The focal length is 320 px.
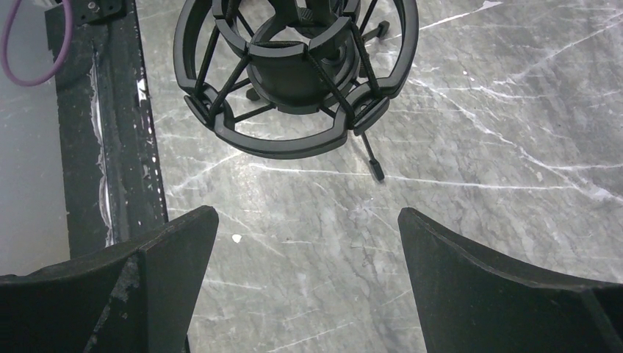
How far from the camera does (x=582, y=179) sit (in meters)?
0.309

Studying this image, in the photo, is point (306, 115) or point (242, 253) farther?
point (306, 115)

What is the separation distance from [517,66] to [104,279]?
40.4cm

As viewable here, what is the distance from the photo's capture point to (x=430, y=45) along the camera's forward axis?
1.181 feet

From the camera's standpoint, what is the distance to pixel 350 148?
34.5 cm

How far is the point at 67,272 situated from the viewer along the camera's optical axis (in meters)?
0.072

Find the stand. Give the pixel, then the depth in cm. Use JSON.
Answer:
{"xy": [294, 73], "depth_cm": 11.4}

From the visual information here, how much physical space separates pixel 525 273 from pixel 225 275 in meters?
0.309

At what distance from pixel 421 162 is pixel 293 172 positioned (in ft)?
0.445

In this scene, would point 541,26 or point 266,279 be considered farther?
point 541,26

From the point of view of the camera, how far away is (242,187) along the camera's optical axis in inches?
13.83

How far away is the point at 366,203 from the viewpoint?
1.084 feet

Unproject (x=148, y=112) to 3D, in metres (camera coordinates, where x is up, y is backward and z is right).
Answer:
(0.076, -0.387, -0.207)

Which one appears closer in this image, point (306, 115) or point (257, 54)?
point (257, 54)

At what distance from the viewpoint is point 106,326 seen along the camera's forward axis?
0.243 ft

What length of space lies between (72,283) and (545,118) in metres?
0.396

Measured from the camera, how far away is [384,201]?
0.328 metres

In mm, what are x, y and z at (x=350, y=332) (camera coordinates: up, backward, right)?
(-151, -305, 32)
